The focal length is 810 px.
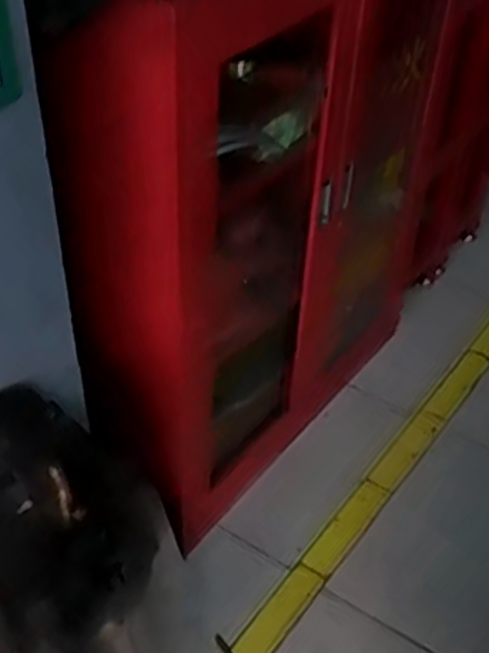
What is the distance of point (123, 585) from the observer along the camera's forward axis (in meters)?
1.214

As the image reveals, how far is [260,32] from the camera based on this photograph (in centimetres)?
147.6

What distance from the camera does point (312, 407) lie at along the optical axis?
215.8 centimetres

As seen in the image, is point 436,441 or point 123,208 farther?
point 436,441

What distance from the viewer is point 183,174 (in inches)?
45.69

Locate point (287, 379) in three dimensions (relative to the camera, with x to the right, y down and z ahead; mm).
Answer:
(98, 125, 1876)

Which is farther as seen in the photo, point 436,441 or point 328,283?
point 436,441

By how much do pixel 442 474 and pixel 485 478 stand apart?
9.7 centimetres

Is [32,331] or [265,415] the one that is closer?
[32,331]

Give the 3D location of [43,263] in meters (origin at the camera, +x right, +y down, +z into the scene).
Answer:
(-0.241, -0.076, 0.961)

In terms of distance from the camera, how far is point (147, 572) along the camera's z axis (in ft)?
4.205

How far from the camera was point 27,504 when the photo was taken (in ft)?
3.387

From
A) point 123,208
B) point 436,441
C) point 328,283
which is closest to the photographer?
point 123,208

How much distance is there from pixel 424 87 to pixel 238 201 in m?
0.575

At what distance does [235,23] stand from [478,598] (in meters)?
1.420

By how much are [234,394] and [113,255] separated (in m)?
0.639

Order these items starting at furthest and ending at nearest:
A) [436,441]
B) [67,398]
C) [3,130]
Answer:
[436,441]
[67,398]
[3,130]

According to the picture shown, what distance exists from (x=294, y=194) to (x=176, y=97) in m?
0.500

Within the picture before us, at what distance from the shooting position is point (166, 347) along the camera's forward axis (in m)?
1.330

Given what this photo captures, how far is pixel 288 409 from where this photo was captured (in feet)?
6.278

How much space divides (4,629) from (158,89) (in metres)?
0.745

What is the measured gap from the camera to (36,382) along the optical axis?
3.379 feet

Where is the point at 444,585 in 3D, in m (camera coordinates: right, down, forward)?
(0.493, 0.640, 1.987)
